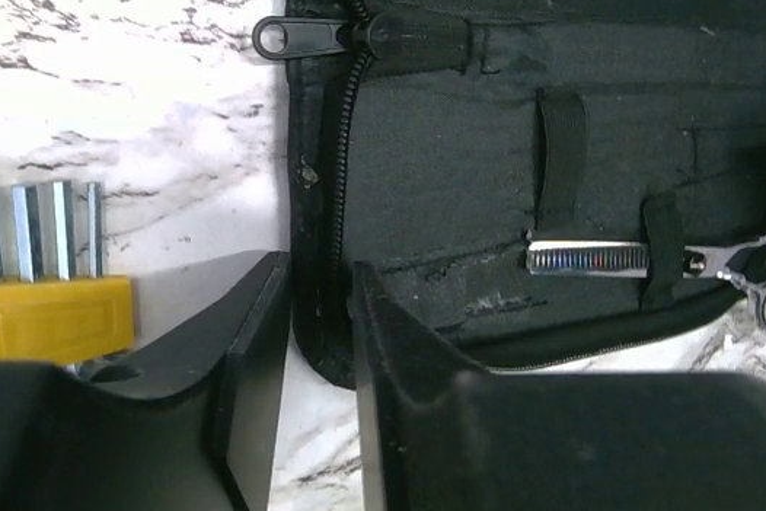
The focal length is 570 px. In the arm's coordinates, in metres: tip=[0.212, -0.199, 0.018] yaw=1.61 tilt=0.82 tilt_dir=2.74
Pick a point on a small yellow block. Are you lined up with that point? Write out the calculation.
Small yellow block: pixel (56, 321)
Going straight down, the gripper lands at: (315, 275)
Error right in the picture ≈ -0.062 m
Error up in the picture ≈ -0.004 m
Picture right, in the arm's axes = (cos(yaw), sin(yaw)) = (cos(1.61), sin(1.61)) = (-0.039, 0.999)
Picture up, in the arm's axes = (-sin(yaw), cos(yaw)) = (-0.999, -0.039)
Move = error right * picture right + error up * picture up = -0.062 * (-0.039, 0.999) + (-0.004) * (-0.999, -0.039) = (0.006, -0.062) m
Goal = tip + move = (0.212, -0.199) + (0.006, -0.062) = (0.218, -0.261) m
Length of the move = sqrt(0.006^2 + (-0.062)^2) = 0.062 m
Lined up (within 0.02 m)? 0.062 >= 0.02, so no
